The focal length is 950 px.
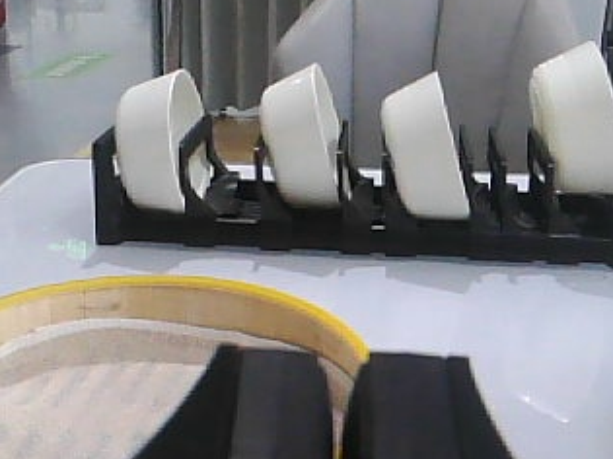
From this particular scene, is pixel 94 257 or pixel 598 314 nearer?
pixel 598 314

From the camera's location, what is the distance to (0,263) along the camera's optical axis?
697 millimetres

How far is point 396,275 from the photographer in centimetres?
68.5

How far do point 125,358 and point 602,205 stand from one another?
1.256ft

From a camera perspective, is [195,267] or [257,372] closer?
[257,372]

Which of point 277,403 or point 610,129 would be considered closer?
point 277,403

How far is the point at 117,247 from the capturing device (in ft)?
2.384

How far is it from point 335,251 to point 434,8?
924mm

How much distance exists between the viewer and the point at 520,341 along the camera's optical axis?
58.9 centimetres

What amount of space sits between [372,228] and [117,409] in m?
0.302

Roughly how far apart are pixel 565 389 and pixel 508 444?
0.068 m

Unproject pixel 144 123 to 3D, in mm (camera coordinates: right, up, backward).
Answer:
(-120, 79, -711)

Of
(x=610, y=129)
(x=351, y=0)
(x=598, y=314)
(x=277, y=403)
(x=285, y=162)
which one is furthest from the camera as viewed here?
(x=351, y=0)

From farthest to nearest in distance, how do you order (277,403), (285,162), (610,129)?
(285,162)
(610,129)
(277,403)

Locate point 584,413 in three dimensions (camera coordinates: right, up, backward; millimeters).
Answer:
(149, -99, -511)

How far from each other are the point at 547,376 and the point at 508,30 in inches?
40.57

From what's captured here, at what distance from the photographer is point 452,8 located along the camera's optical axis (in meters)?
1.539

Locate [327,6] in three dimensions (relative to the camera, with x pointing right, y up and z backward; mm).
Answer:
(34, 357, -1517)

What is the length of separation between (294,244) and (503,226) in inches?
6.19

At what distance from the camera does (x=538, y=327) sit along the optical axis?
607mm

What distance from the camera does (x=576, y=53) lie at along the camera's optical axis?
2.299ft

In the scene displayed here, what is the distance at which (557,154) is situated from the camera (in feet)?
2.255

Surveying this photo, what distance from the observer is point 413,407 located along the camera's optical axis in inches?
4.00
